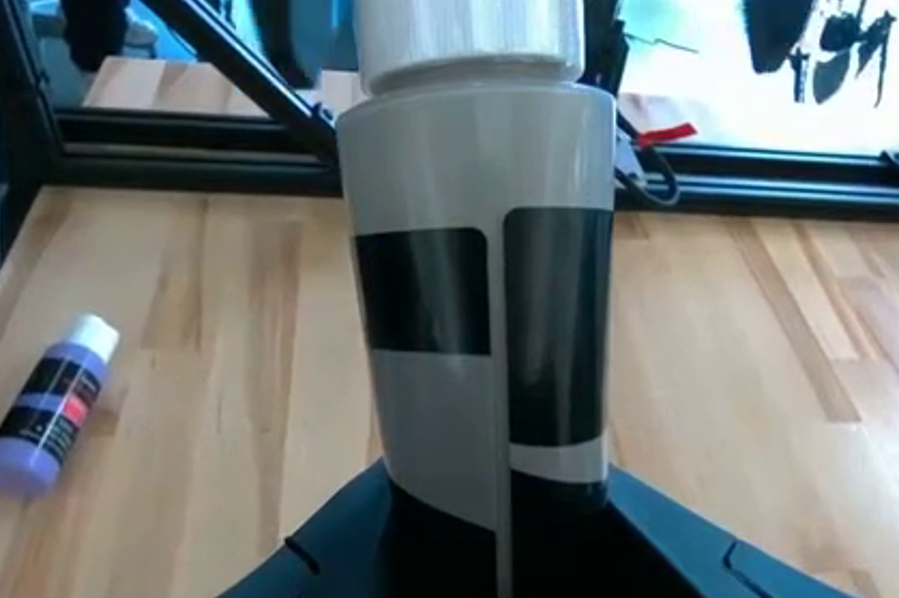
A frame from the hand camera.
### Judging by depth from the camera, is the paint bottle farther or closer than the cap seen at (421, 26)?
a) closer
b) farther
b

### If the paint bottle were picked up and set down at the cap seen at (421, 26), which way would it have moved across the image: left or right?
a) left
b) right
b

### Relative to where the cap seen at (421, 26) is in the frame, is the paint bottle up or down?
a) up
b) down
b

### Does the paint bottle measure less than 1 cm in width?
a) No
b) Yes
a

